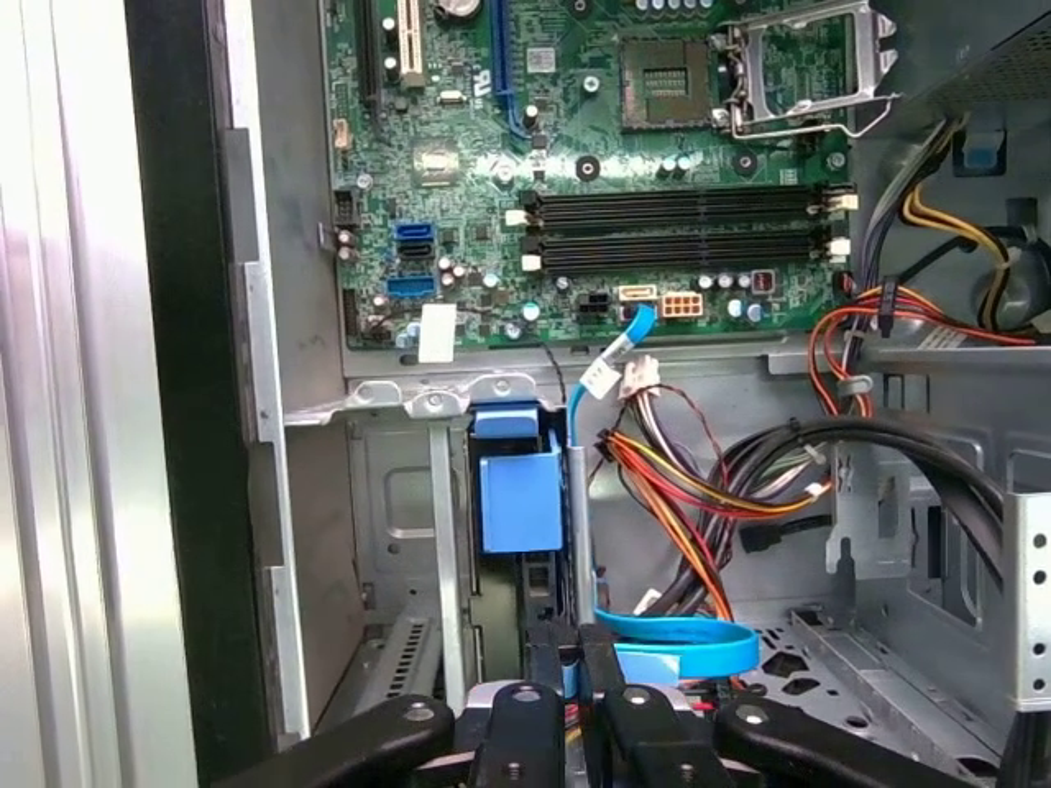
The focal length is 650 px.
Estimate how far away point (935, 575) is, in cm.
32.7
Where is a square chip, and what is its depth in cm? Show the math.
Location: (665, 94)
Edges: (666, 40), (666, 128)
Size in the image = 128 − 40 = 88 px
Real size ≈ 4.1 cm
Distance from the camera = focal length × real size / size in the image = 650 × 4.1 / 88 = 30.3 cm
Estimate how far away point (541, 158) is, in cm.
30.6
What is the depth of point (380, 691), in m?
0.25
